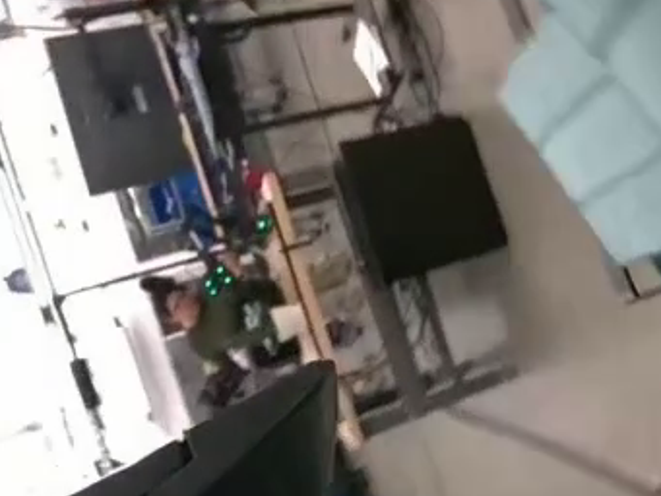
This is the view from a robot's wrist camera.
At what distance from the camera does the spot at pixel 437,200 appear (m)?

2.617 metres.

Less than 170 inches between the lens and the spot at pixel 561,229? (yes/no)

Yes.

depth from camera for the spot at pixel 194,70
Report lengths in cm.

290.8 centimetres.

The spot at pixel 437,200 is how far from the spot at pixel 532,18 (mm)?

822 millimetres.

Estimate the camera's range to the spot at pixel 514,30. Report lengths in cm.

217.1 centimetres.

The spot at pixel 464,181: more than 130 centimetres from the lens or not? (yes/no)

Yes.

